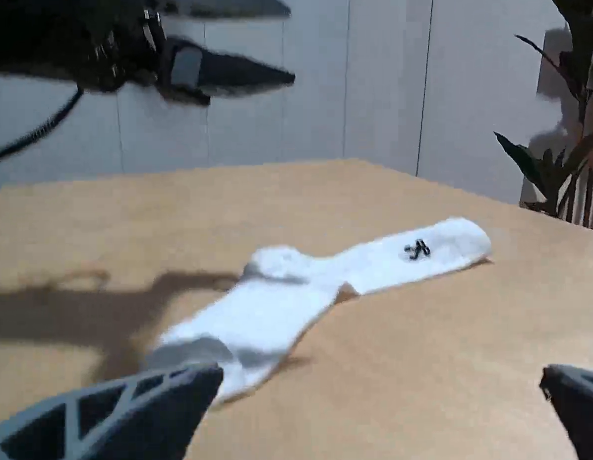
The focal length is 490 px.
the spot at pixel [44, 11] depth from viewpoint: 0.25 metres
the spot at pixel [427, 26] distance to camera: 2.32 metres
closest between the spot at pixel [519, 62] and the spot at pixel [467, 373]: The spot at pixel [467, 373]
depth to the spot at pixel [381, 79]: 2.44 metres
